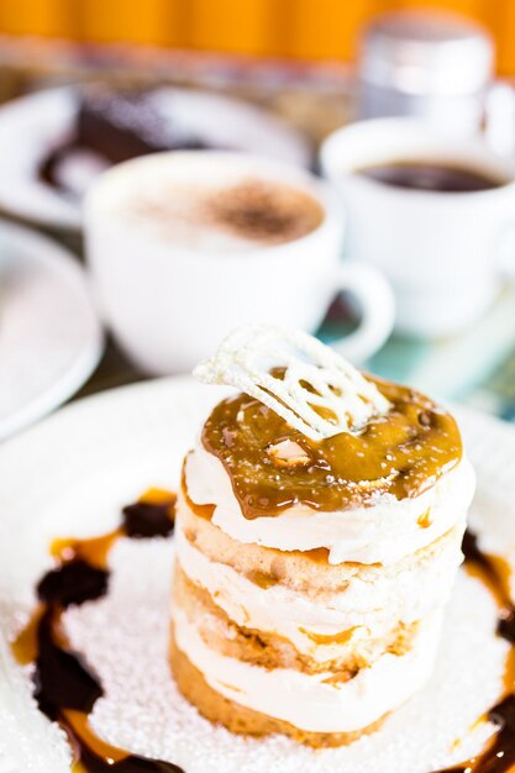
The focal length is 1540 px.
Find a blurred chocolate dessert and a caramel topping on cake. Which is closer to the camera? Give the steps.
Blurred chocolate dessert: pixel (115, 135), depth ≈ 71.0 cm
Caramel topping on cake: pixel (332, 459), depth ≈ 40.0 cm
Comparison: 40.0 < 71.0
Answer: caramel topping on cake
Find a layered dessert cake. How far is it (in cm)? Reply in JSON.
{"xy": [311, 542], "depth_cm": 39.8}
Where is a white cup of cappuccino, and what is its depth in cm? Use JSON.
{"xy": [220, 254], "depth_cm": 53.0}
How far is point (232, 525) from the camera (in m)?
0.405
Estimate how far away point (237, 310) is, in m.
0.535
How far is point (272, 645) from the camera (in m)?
0.416
